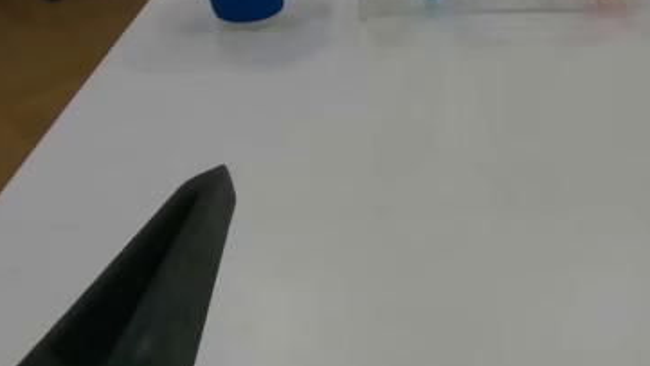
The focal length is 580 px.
How much distance separates the camera from pixel (431, 303)? Answer in a sentence. The distance between the lens and pixel (431, 303) is 27.2 cm.
Which one is farther, camera-wise: pixel (247, 246) or pixel (429, 323)? Answer in a sentence. Of pixel (247, 246) and pixel (429, 323), the one farther from the camera is pixel (247, 246).
Is pixel (524, 181) at a shallower depth than pixel (0, 82)? Answer yes or no. yes
Can you tell how far pixel (42, 166) is from the camera? Answer in a sentence. Pixel (42, 166) appears at a camera distance of 39.0 cm.
